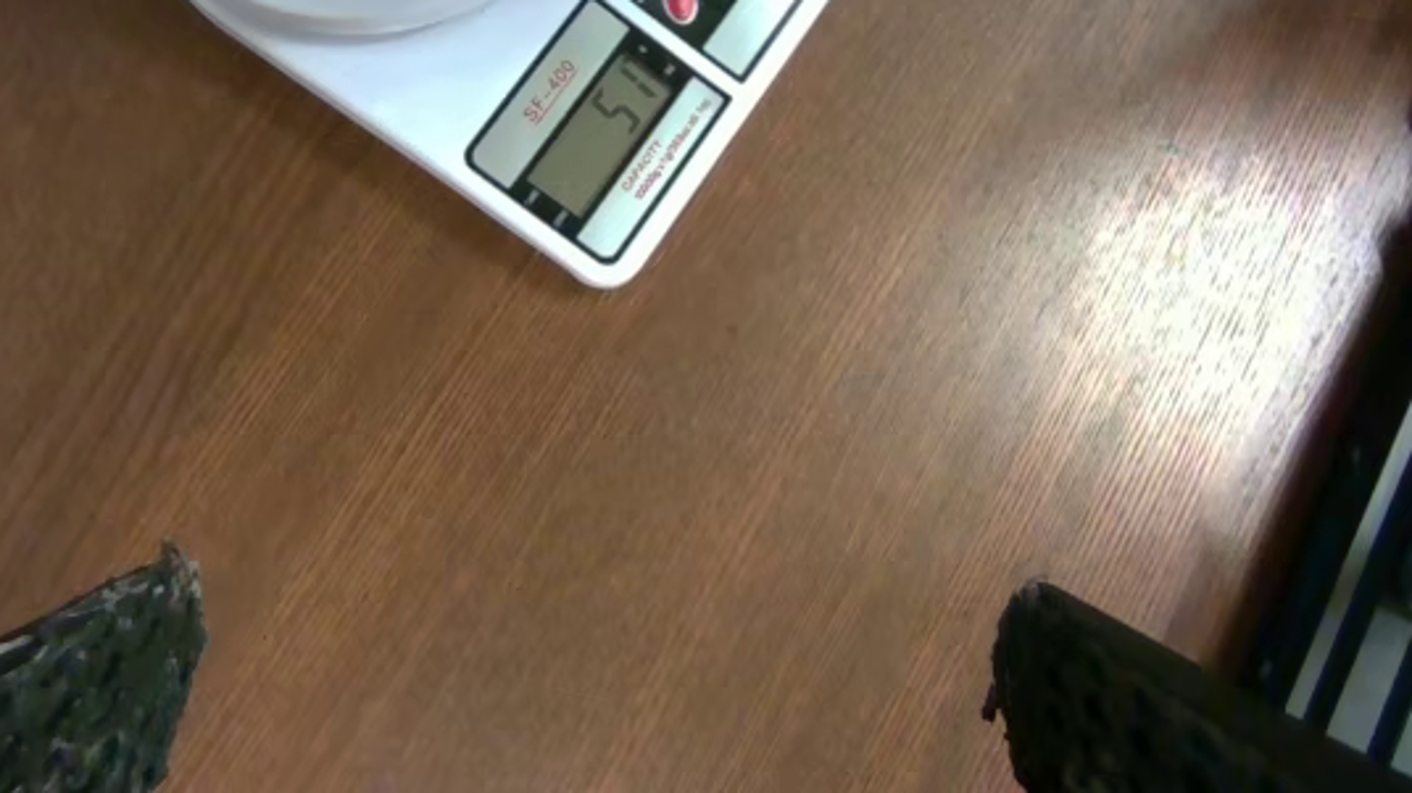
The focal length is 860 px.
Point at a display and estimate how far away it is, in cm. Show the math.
Location: (578, 164)
Endpoints: (554, 198), (649, 71)
Apparent size = √((649 − 554)² + (198 − 71)²) = 159 px
Physical size ≈ 5.0 cm
Distance from the camera = focal length × physical size / apparent size = 860 × 5.0 / 159 = 27.0 cm
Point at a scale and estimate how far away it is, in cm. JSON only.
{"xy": [549, 25], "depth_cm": 26.3}
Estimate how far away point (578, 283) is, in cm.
27.4
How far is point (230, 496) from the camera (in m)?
0.257
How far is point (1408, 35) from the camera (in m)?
0.309
